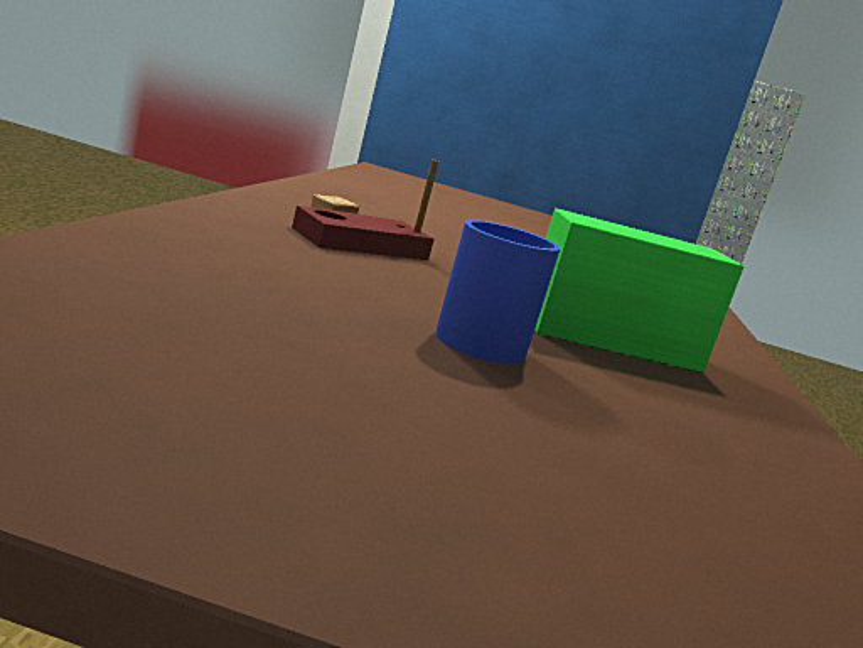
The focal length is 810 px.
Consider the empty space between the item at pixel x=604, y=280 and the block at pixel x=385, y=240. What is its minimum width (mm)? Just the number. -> 129
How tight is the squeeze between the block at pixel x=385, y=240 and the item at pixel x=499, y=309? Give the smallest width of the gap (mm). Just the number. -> 175
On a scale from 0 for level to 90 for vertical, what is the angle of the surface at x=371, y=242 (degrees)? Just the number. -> 90
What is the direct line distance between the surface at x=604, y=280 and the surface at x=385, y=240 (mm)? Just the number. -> 213
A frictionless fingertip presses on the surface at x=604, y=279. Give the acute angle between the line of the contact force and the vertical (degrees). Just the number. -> 90
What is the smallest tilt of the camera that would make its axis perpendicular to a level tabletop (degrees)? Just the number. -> 74
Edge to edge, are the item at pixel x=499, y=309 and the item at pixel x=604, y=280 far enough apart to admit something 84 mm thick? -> No
